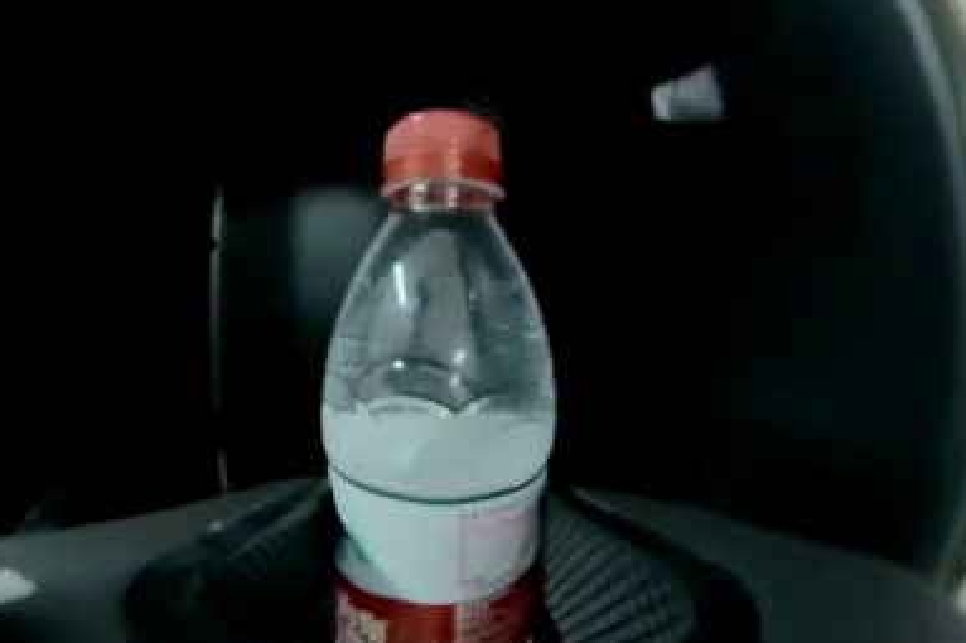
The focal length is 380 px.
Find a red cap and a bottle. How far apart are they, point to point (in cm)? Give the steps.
Red cap: at (424, 144), depth ≈ 8.9 cm
Bottle: at (437, 387), depth ≈ 7.6 cm
Difference across the image ≈ 5.6 cm
Depth difference = 8.9 − 7.6 = 1.3 cm
Total distance = √(difference across the image² + depth difference²) = √(5.6² + 1.3²) = 5.7 cm
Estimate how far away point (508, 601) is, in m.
0.078
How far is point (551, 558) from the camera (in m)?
0.080
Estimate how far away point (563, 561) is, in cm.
7.5
